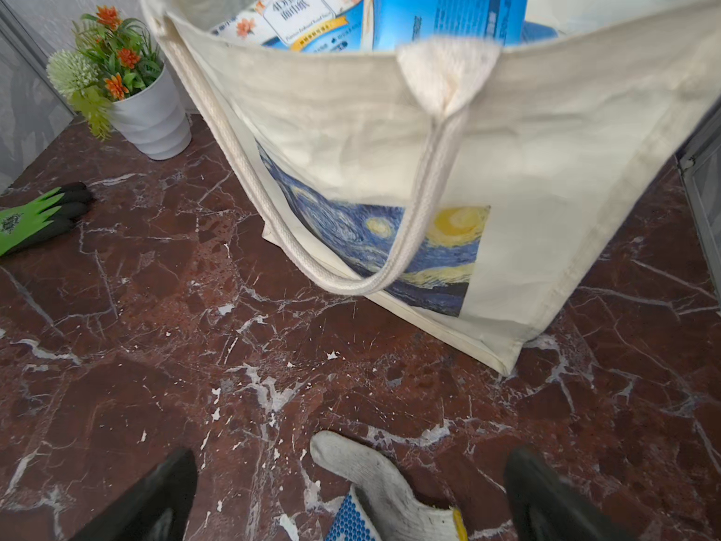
Sliding the white flower pot near (142, 116) over to the white-and-blue dotted glove near (385, 503) would move it in the image in this vertical direction: down.
the green glove near (7, 228) is the destination; in depth from the camera, the cream canvas bag near (516, 160) goes farther
To place the white-and-blue dotted glove near (385, 503) at the white flower pot near (142, 116), the robot would have to move it horizontally to the left in the image.
Taking the cream canvas bag near (516, 160) as reference, the white flower pot near (142, 116) appears on the left side in the photo.
the depth move for the cream canvas bag near (516, 160) to reach the white flower pot near (142, 116), relative to the camera, is farther
To reach the green glove near (7, 228), the white-and-blue dotted glove near (385, 503) would have to move horizontally in the image, toward the left.
Considering only the image's vertical axis, the way the white-and-blue dotted glove near (385, 503) lies from the cream canvas bag near (516, 160) is down.
Pushing the white-and-blue dotted glove near (385, 503) to the cream canvas bag near (516, 160) moves it, in depth from the camera, closer
